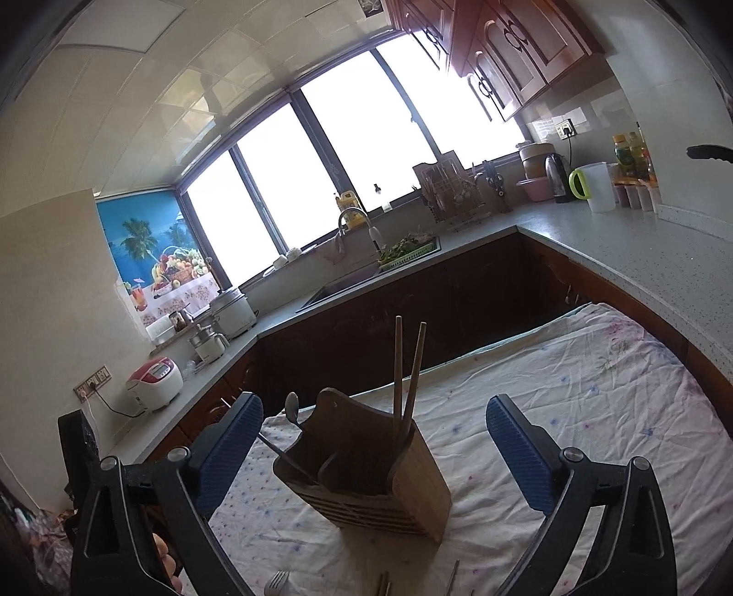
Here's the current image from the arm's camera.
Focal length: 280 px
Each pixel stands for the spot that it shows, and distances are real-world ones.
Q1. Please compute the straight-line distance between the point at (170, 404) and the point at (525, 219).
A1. roughly 1823 millimeters

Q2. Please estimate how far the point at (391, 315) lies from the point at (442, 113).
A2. roughly 1399 millimeters

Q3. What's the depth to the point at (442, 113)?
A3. roughly 1485 millimeters

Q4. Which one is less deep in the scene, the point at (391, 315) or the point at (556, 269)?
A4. the point at (556, 269)

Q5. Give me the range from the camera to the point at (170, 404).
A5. roughly 1053 millimeters

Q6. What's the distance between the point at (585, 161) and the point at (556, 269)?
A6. roughly 784 millimeters

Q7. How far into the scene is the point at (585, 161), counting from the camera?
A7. roughly 932 millimeters

